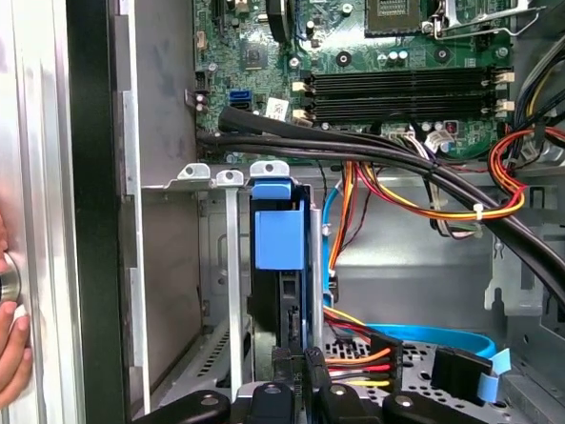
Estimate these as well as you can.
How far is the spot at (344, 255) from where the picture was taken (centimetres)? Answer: The spot at (344, 255) sits about 32.1 cm away.
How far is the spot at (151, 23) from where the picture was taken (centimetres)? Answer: The spot at (151, 23) sits about 23.5 cm away.
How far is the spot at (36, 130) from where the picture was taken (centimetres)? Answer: The spot at (36, 130) sits about 34.2 cm away.
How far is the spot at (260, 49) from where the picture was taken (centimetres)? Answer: The spot at (260, 49) sits about 30.2 cm away.
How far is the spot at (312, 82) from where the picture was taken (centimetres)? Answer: The spot at (312, 82) sits about 29.2 cm away.
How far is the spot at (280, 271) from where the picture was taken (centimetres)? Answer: The spot at (280, 271) sits about 17.0 cm away.
